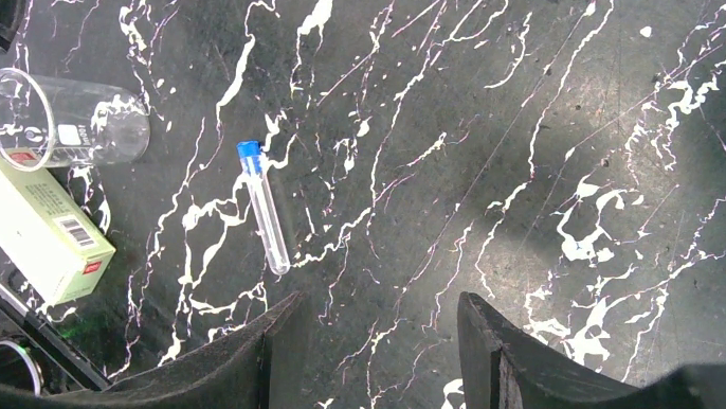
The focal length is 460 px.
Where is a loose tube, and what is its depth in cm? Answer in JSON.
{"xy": [266, 215], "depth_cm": 29.3}
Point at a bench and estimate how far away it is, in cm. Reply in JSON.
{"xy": [592, 94], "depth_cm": 21.7}
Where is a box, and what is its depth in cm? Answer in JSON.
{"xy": [36, 230], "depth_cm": 33.3}
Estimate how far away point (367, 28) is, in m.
0.249
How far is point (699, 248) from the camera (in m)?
0.214
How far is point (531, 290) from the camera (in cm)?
24.6
